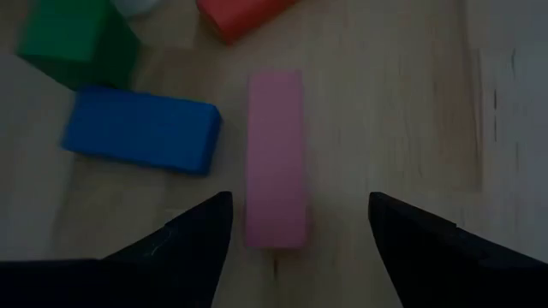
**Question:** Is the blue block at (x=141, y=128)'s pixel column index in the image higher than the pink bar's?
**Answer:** No.

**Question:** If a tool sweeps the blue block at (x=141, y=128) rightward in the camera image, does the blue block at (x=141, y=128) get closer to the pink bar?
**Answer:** Yes.

